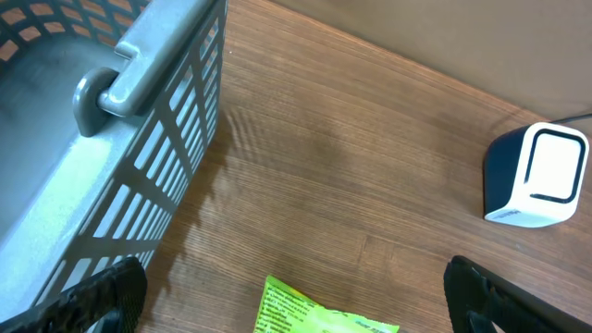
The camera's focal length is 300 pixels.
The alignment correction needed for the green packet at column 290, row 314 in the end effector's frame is 0.5 cm to the left and 20.1 cm down.
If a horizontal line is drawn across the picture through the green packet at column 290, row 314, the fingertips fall above it.
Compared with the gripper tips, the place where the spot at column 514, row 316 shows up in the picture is lower.
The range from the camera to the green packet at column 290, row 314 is 31.1 cm.
